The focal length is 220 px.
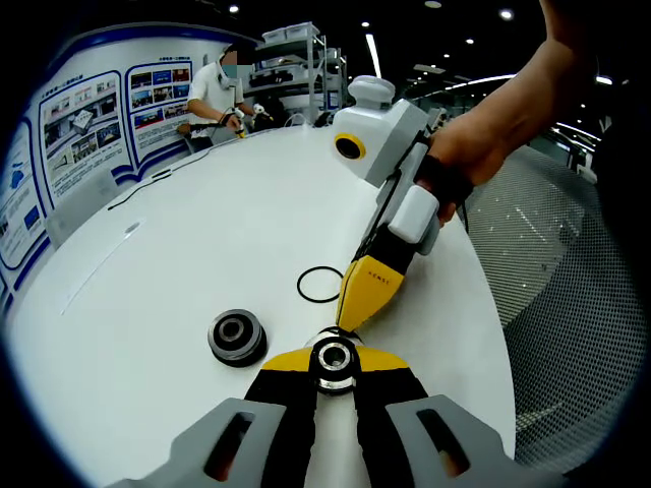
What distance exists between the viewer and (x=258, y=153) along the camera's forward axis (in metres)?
0.689

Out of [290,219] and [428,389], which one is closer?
[428,389]

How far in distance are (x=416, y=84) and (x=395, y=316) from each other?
5569mm

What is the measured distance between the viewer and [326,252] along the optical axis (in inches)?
8.96

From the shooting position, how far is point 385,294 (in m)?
0.121

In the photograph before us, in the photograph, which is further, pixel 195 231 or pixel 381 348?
pixel 195 231

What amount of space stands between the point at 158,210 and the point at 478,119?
55.9 cm

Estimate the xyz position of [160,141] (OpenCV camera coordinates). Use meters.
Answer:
(-1.830, -1.164, 1.560)

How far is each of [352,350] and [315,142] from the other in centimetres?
80.8

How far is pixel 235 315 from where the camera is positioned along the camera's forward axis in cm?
14.4

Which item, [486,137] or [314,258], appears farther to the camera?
[314,258]

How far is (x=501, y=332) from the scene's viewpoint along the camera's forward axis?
0.433 ft

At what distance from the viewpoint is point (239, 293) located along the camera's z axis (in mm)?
184

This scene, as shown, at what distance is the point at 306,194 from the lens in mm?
351

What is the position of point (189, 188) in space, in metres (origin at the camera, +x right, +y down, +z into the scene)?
(-0.356, -0.155, 0.448)

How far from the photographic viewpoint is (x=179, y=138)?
5.917 ft

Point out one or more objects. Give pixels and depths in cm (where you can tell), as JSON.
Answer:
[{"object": "small metal wheel", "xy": [335, 366], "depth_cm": 11.3}, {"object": "loose black rubber ring", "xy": [302, 280]}]

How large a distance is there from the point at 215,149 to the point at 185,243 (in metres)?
0.951
